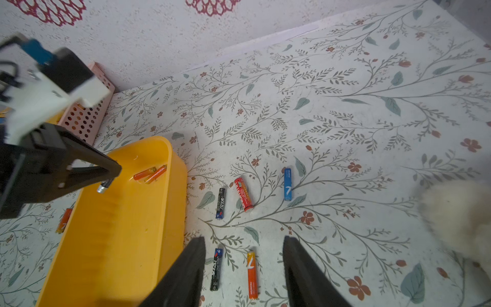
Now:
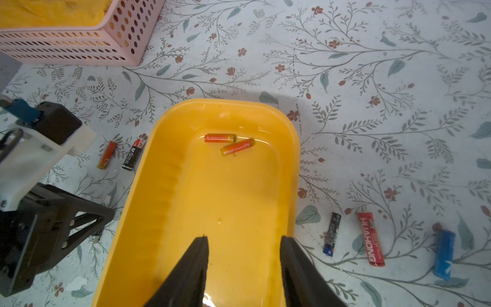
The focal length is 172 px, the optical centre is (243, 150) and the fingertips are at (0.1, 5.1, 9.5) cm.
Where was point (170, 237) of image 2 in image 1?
[110, 261]
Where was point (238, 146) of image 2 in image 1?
[156, 173]
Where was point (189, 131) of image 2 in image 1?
[124, 177]
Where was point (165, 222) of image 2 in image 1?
[106, 250]
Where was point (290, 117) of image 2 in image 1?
[191, 141]
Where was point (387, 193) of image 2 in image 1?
[253, 162]
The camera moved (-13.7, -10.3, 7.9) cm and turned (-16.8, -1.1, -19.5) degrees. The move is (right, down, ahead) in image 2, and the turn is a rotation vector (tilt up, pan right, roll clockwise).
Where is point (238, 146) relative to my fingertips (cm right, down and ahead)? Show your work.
Same point in image 1: (156, 173)
Lens distortion: small
With the camera's turn undone = (156, 173) rotated by (16.8, 1.1, 19.5) degrees = (164, 93)
Shift in x = 164 - 238 = -74 px
Pixels from centre = 164 - 243 = -79 px
Depth = (focal length × move right - pixels from centre × move ahead) / shift = (172 × (-13.7) - (-79) × 7.9) / (-74) = (-2356.4 - (-624.1)) / (-74) = -1732.3 / (-74) = 23.4 cm
Right of the camera = (x - centre x) × depth / focal length = (238 - 243) × 23.4 / 172 = -0.7 cm
Down from the camera = (y - centre y) × depth / focal length = (146 - 150) × 23.4 / 172 = -0.5 cm
From the fingertips = (right, down, depth) - fingertips = (-0.7, -0.5, 23.4) - (0.1, 5.1, 9.5) = (-0.8, -5.6, 13.9) cm
If I closed now, would that point be between the fingertips? no
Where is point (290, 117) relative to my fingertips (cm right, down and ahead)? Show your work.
Same point in image 1: (191, 141)
Lens distortion: small
With the camera's turn undone = (191, 141) rotated by (16.8, 1.1, 19.5) degrees = (206, 71)
Shift in x = 206 - 290 = -84 px
Pixels from centre = 206 - 243 = -37 px
Depth = (focal length × move right - pixels from centre × move ahead) / shift = (172 × (-13.7) - (-37) × 7.9) / (-84) = (-2356.4 - (-292.3)) / (-84) = -2064.1 / (-84) = 24.6 cm
Right of the camera ≈ 6.7 cm
Down from the camera ≈ -4.5 cm
From the fingertips = (right, down, depth) - fingertips = (6.7, -4.5, 24.6) - (0.1, 5.1, 9.5) = (6.6, -9.6, 15.1) cm
If I closed now, would that point be between the fingertips? no
